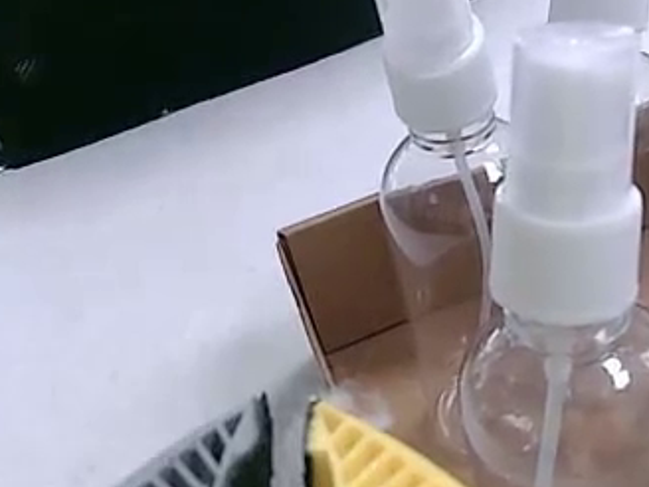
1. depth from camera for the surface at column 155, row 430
10.5 in
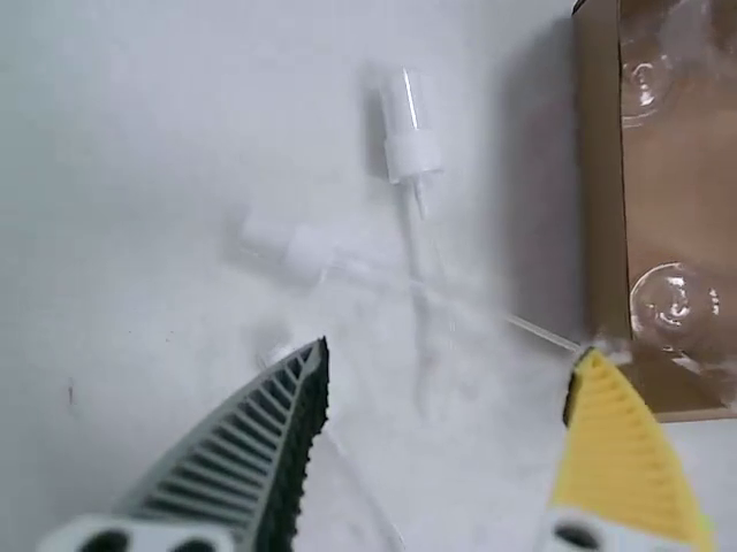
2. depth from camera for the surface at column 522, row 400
9.2 in
